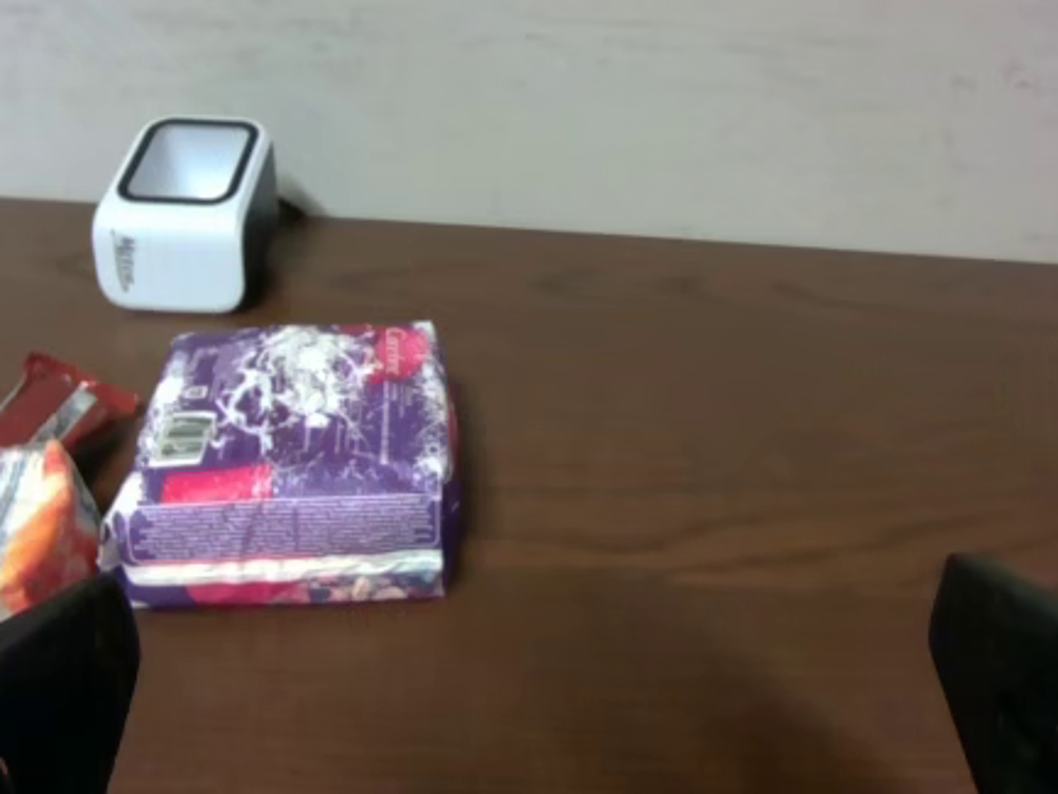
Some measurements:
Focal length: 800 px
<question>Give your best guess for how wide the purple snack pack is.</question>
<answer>around 4.3 in</answer>
